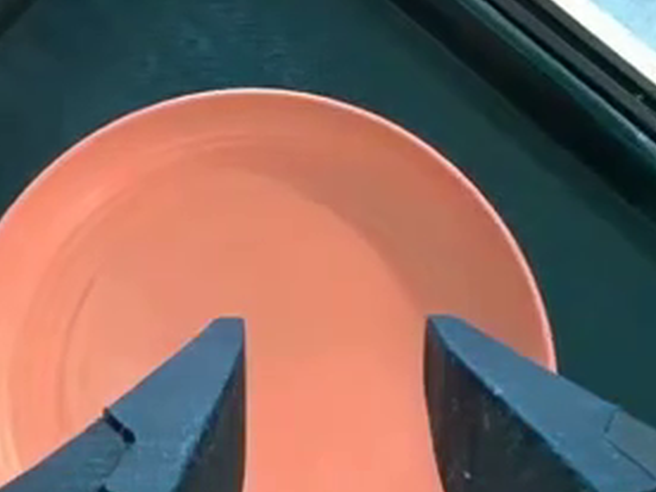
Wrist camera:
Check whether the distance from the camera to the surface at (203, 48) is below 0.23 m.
Nope.
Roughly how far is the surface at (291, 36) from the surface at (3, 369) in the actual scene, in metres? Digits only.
0.203
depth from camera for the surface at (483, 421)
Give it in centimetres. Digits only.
8.6
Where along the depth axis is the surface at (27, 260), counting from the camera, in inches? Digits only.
12.7
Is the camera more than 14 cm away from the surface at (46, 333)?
Yep.
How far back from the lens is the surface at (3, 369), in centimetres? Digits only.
31.8
